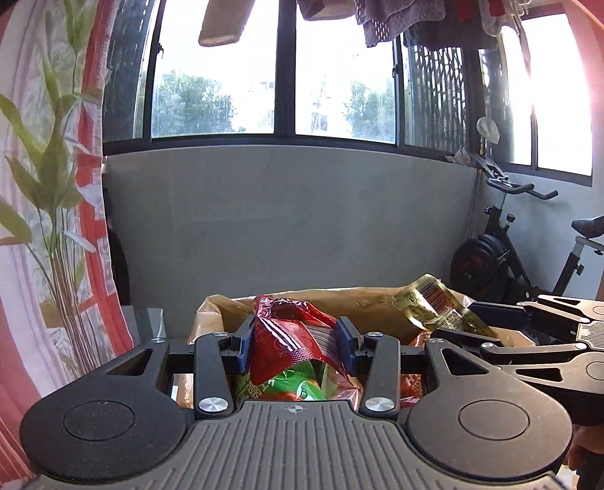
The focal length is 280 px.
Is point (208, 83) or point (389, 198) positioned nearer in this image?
point (208, 83)

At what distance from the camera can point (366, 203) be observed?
1484 mm

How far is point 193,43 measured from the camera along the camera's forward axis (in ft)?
3.619

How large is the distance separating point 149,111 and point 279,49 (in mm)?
768

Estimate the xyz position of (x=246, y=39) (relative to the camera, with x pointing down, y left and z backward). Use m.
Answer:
(-1.183, 0.264, -1.182)

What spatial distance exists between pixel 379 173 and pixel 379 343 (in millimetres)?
1505

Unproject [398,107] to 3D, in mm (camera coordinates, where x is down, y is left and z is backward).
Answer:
(-932, -641, -1501)

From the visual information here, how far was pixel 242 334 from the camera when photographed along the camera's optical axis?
11.4cm

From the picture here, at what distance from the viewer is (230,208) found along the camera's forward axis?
1.301 metres

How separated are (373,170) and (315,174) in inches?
13.39

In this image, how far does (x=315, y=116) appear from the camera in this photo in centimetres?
141.2

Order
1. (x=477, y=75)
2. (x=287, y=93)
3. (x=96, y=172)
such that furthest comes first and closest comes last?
1. (x=477, y=75)
2. (x=287, y=93)
3. (x=96, y=172)

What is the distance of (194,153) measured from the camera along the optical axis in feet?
3.898

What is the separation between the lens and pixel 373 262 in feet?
5.256

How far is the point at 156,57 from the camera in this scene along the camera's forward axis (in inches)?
41.97

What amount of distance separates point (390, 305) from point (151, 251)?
4.021 ft

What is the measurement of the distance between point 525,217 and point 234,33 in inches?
70.50

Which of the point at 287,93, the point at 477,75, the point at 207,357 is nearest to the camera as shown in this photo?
the point at 207,357

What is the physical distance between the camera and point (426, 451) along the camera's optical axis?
0.141 ft

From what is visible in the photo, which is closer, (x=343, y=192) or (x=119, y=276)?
(x=119, y=276)

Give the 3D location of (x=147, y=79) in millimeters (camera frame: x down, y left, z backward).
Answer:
(-920, 764, -1098)

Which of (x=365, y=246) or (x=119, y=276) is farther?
(x=365, y=246)

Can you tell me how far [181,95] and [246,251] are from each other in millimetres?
890
